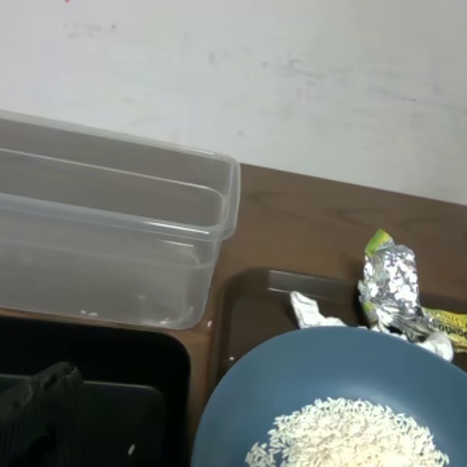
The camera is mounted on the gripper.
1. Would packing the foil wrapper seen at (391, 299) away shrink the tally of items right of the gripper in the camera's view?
Yes.
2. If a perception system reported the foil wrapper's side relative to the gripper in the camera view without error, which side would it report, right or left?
Right.
